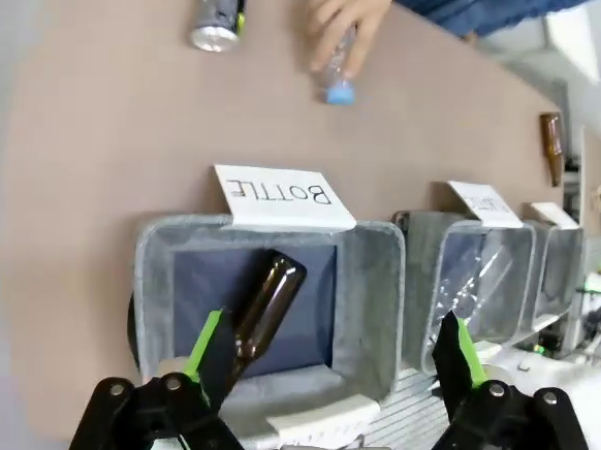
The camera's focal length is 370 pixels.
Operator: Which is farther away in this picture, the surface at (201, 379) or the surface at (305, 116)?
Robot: the surface at (305, 116)
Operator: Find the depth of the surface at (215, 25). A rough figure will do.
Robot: 0.34 meters
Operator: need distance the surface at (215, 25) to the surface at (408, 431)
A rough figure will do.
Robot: 0.94 meters
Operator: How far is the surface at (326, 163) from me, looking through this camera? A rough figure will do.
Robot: 0.47 meters
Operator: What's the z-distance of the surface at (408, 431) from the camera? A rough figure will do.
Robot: 0.82 meters
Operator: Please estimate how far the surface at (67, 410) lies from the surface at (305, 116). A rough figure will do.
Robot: 0.45 meters
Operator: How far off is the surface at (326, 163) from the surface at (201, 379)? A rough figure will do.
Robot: 0.39 meters
